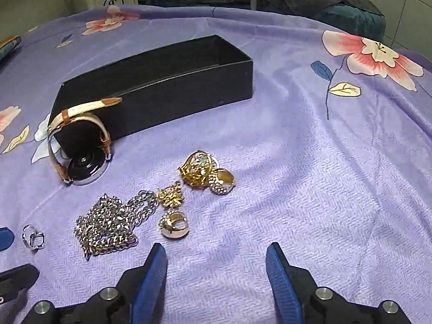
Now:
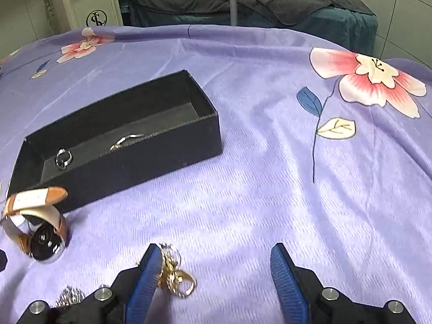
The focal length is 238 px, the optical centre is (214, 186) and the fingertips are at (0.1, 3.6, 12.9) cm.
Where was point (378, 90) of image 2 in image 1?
[380, 67]
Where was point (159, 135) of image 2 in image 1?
[198, 73]
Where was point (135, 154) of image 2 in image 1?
[175, 90]
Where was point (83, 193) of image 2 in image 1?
[125, 122]
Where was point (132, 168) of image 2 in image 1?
[172, 103]
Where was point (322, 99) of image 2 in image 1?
[332, 69]
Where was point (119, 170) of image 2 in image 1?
[159, 103]
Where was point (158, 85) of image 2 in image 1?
[191, 47]
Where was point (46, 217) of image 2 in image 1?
[98, 122]
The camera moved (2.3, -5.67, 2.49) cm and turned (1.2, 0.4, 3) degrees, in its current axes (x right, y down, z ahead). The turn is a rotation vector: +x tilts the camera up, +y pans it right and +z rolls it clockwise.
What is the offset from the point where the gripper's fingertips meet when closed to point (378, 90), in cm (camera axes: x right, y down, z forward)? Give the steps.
Same point in image 1: (380, 67)
Lens distortion: too large to triangulate
Estimated depth ~ 21.4 cm
Right of the camera ~ 19.3 cm
Down from the camera ~ -11.3 cm
Offset = (right, down, depth) - fingertips = (19.3, -11.3, 21.4) - (0.1, 3.6, 12.9) = (19.2, -14.9, 8.5) cm
Between the fingers? no
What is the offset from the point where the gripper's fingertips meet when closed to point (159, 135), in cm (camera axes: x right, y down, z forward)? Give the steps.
Same point in image 1: (198, 73)
Lens distortion: too large to triangulate
Estimated depth ~ 16.5 cm
Right of the camera ~ -4.0 cm
Down from the camera ~ -3.7 cm
Offset = (right, down, depth) - fingertips = (-4.0, -3.7, 16.5) - (0.1, 3.6, 12.9) = (-4.1, -7.3, 3.6) cm
Between the fingers? no
